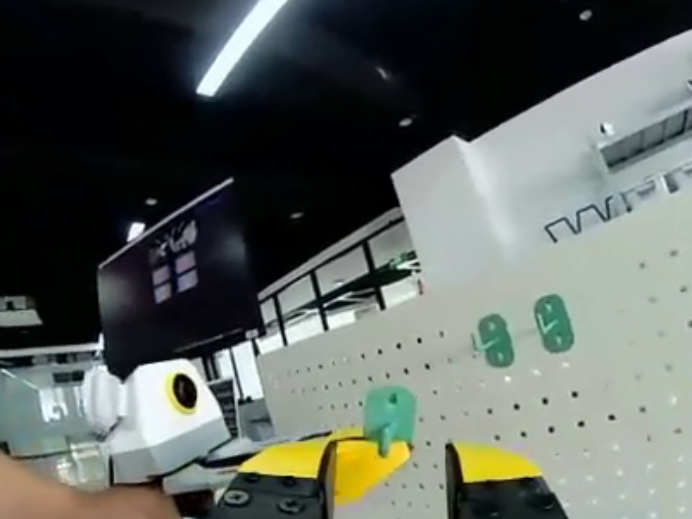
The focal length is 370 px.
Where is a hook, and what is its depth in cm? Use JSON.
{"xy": [389, 411], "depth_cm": 16.5}
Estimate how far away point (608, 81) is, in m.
2.144
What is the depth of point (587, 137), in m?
2.324
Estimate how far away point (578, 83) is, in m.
2.327
